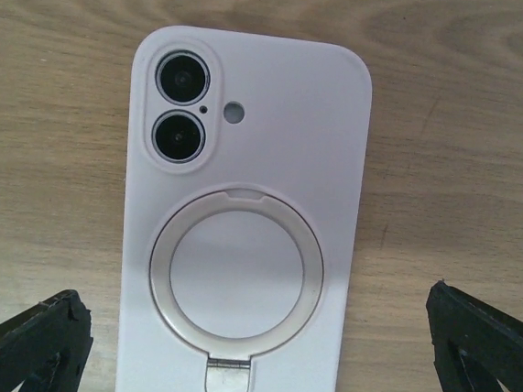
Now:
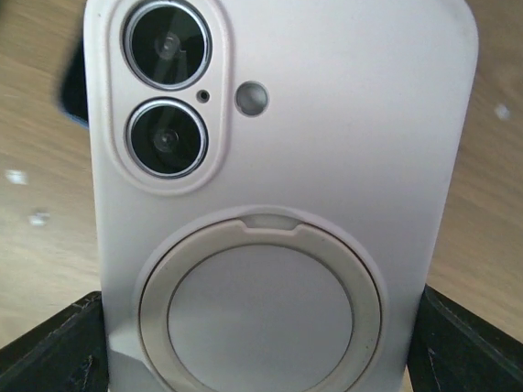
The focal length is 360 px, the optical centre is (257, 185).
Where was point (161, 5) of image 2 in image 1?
moved
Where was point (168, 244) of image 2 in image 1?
moved
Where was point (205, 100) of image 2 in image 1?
moved
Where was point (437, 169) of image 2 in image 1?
moved
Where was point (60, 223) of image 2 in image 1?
out of view
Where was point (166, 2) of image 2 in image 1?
moved
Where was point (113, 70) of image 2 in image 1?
moved
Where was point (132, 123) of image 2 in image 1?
moved
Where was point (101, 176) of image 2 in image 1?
moved
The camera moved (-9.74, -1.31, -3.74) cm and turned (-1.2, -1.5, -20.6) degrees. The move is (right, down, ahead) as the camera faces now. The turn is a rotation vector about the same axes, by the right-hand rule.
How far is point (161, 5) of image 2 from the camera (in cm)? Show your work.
In image 1: it moved, so can't triangulate
Depth by eye ≈ 6.4 cm
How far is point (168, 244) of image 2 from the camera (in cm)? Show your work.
In image 1: it moved, so can't triangulate
Depth by eye ≈ 7.6 cm
